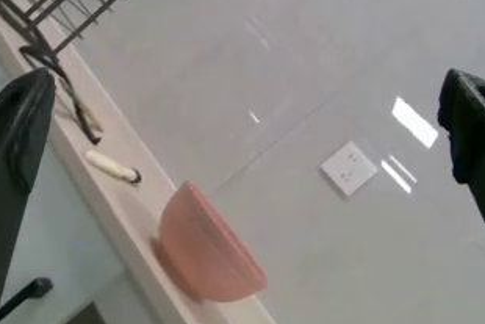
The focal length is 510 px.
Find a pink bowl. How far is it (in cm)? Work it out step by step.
Pixel: (210, 241)
Edges: (165, 207), (238, 299)
Size in pixels = √((238 − 165)² + (299 − 207)²) = 117 px
Physical size ≈ 12.2 cm
Depth = focal length × physical size ÷ size in pixels = 510 × 12.2 ÷ 117 = 53.2 cm
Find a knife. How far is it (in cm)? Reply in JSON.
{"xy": [113, 168], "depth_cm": 59.9}
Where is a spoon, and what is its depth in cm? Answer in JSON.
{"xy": [69, 97], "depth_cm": 68.5}
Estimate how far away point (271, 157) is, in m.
1.143
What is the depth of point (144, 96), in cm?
130.3
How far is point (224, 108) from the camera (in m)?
1.225
